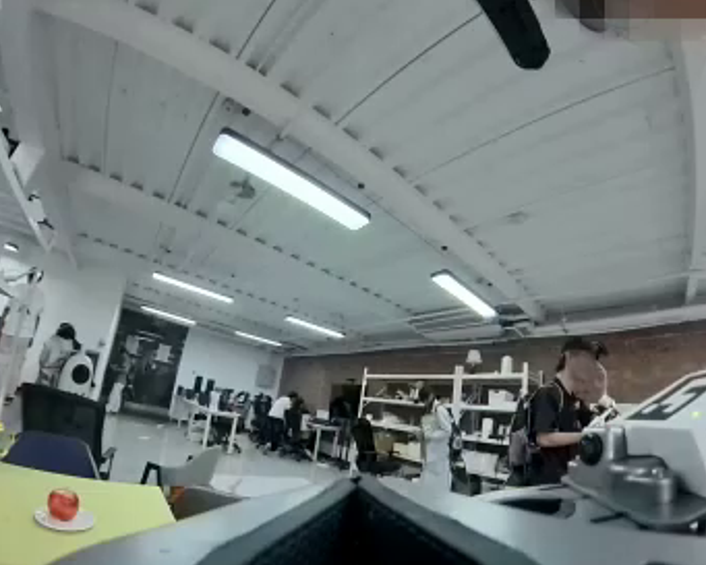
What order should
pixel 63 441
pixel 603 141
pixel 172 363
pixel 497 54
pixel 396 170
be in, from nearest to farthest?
pixel 63 441
pixel 497 54
pixel 603 141
pixel 396 170
pixel 172 363

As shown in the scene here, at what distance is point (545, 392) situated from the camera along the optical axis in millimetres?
1593

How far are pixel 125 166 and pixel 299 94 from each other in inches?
77.69

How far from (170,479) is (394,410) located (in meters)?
3.763

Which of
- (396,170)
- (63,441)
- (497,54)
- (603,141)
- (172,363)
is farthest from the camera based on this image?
(172,363)

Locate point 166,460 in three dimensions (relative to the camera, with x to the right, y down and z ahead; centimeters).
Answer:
(-250.6, 232.3, 336.2)

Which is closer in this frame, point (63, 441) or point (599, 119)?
point (63, 441)

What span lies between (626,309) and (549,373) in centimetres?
131.0

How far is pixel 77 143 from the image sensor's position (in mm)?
2250

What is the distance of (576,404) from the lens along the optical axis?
153.1 cm

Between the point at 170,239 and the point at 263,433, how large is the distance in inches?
134.02

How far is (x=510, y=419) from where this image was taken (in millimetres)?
3669

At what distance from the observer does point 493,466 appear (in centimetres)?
335.9

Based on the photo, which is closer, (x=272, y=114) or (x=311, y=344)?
(x=272, y=114)

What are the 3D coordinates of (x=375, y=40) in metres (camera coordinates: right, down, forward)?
(0.123, -1.281, 1.464)

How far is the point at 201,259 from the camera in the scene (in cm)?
428.9

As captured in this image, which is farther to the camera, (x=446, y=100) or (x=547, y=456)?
(x=446, y=100)

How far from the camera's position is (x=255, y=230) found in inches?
136.16

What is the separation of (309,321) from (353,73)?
4.022 metres

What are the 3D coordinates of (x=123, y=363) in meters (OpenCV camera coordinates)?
(-4.275, 1.397, 4.863)

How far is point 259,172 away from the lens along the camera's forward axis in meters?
1.993

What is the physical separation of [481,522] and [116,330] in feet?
22.350

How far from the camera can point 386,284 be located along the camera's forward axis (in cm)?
431.0
